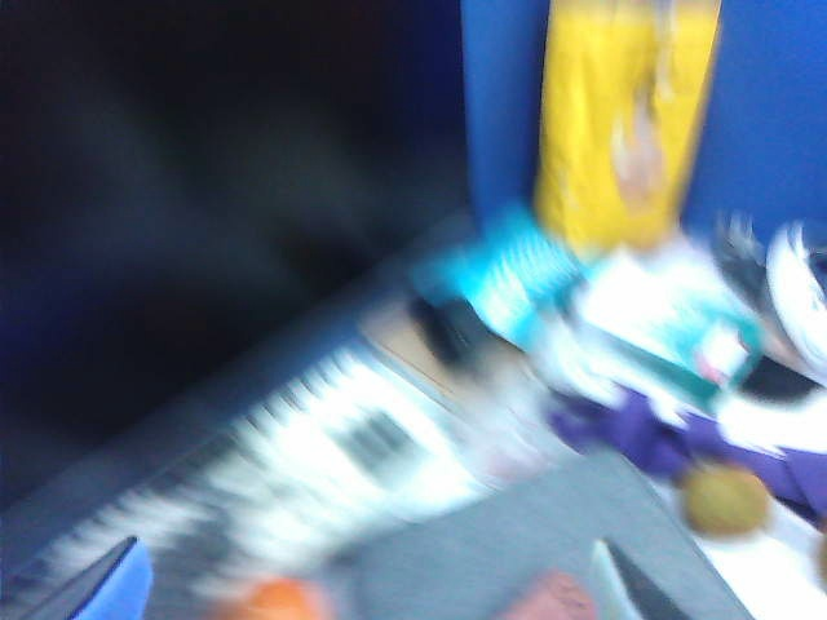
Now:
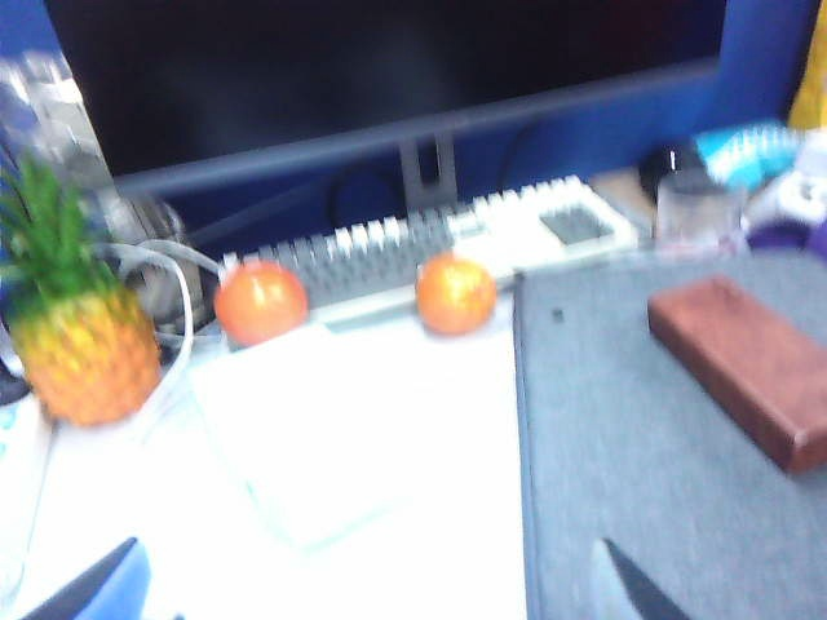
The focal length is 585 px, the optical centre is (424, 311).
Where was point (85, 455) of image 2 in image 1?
out of view
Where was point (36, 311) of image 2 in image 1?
out of view
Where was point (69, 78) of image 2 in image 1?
out of view
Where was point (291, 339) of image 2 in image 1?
out of view
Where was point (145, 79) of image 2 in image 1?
out of view
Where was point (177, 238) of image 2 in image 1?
out of view
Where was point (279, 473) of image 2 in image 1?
out of view
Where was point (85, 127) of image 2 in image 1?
out of view
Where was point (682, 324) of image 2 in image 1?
out of view
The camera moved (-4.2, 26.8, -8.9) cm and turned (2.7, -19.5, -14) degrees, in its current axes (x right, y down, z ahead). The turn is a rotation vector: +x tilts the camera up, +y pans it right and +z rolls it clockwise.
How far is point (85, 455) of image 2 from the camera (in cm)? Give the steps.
Same point in image 1: out of view, so can't triangulate
Depth ≈ 47.4 cm
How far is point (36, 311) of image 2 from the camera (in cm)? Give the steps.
Same point in image 1: out of view, so can't triangulate
Depth ≈ 44.6 cm
